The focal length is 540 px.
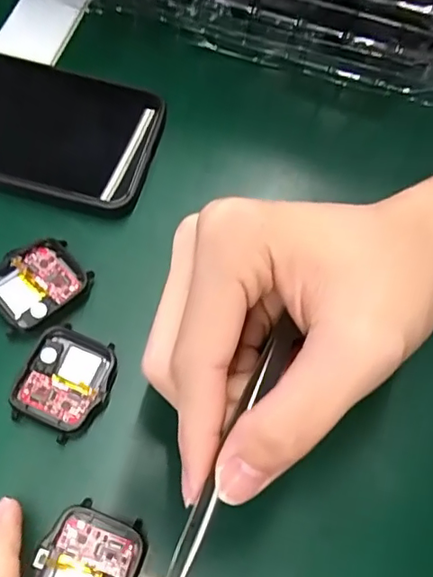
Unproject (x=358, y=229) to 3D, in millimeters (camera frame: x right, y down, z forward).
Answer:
(49, -20, 200)

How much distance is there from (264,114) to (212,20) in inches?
2.41

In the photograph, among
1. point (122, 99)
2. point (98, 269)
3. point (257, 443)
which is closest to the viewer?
point (257, 443)

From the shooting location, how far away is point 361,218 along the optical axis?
205 millimetres

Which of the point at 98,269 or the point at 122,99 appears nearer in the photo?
the point at 98,269

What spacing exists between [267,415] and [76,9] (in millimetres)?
295

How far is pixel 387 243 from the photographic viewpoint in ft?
0.655

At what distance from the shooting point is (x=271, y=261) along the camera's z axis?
0.181m

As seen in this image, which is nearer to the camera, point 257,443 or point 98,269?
point 257,443

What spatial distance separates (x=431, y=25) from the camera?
11.17 inches

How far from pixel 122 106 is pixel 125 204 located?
0.058 metres

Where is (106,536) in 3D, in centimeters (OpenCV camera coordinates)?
(-4.4, 9.9, 20.2)

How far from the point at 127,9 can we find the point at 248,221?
8.60 inches

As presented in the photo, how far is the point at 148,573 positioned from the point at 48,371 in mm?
96

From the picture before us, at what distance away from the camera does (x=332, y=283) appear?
183mm

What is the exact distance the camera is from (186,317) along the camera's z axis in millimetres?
182

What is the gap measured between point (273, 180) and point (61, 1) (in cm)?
17.1

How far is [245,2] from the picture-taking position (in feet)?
1.011

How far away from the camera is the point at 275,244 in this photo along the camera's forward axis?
0.179m

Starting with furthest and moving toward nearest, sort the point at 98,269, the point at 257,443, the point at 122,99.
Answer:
the point at 122,99 → the point at 98,269 → the point at 257,443

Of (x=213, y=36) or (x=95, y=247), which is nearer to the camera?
(x=95, y=247)

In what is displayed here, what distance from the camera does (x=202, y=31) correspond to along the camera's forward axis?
0.333m

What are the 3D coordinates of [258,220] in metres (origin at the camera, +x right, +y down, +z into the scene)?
(0.013, -0.021, 0.182)
